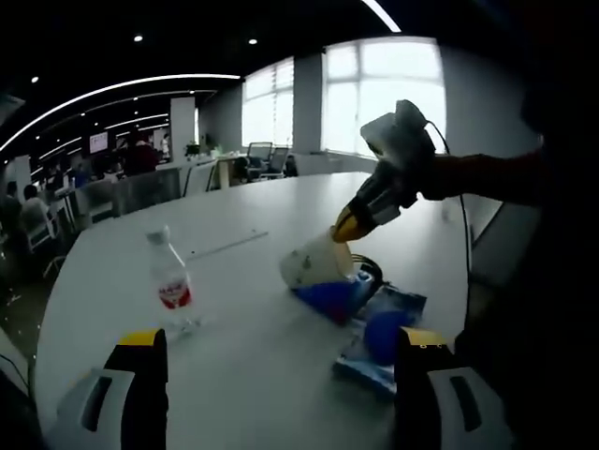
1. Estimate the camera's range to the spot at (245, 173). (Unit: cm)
approximately 303.5 centimeters
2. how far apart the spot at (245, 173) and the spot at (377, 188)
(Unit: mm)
approximately 3089 millimeters
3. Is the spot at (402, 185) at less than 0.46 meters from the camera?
yep
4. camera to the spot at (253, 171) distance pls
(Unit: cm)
approximately 288.3 centimeters
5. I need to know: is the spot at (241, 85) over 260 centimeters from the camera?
yep
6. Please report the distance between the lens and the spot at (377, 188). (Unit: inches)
approximately 8.6 inches
